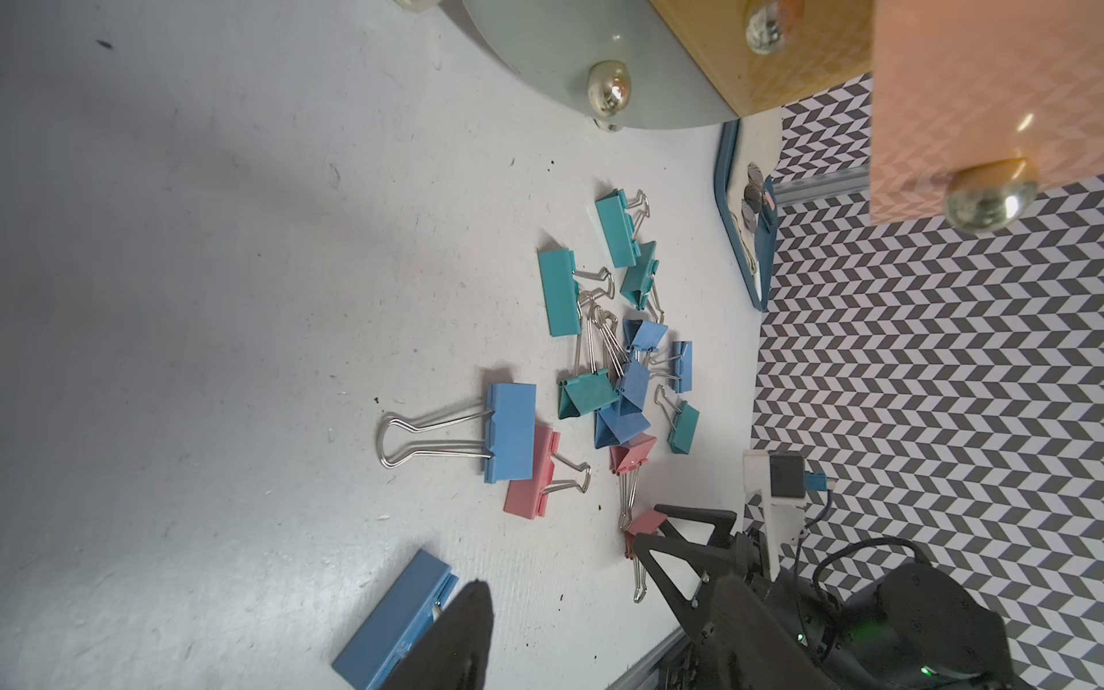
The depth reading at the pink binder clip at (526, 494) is 9.1 inches.
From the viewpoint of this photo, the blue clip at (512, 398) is 8.4 inches away.
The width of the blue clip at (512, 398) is 1.1 inches.
